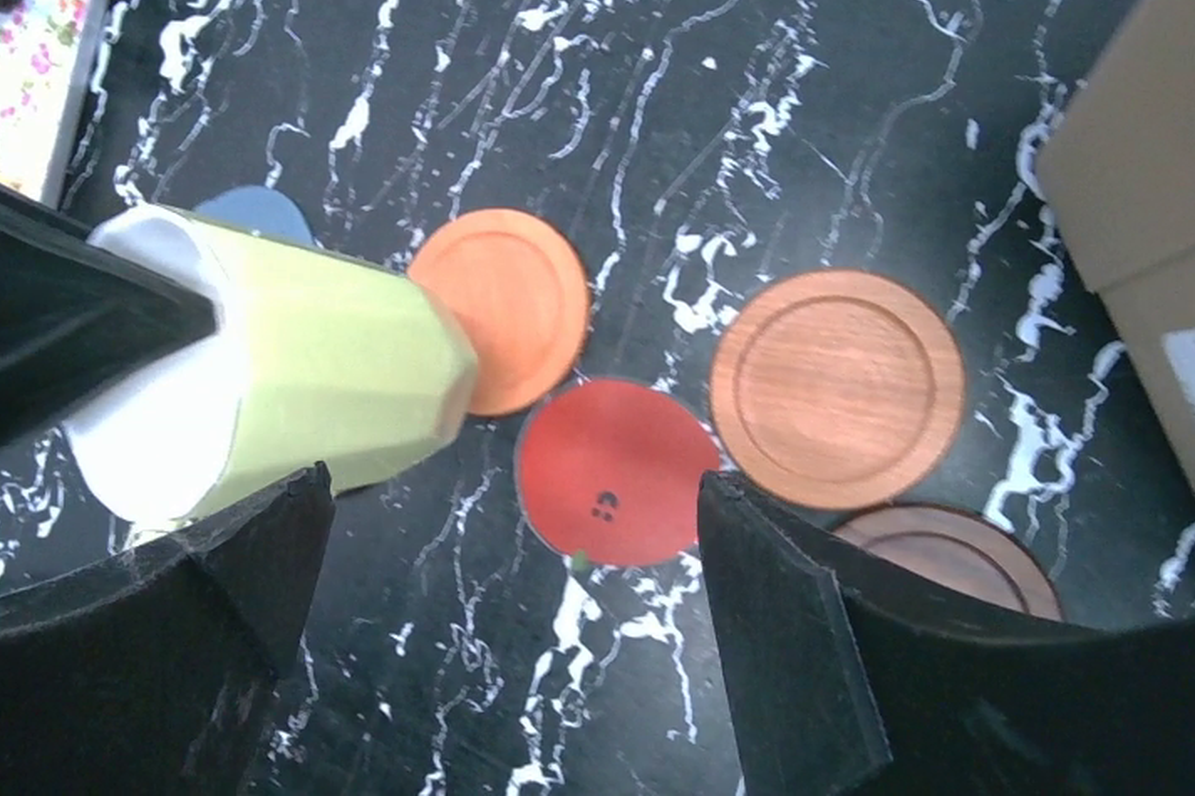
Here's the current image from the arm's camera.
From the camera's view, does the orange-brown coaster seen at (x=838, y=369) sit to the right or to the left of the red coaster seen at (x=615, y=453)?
right
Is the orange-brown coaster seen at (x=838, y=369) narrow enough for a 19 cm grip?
yes
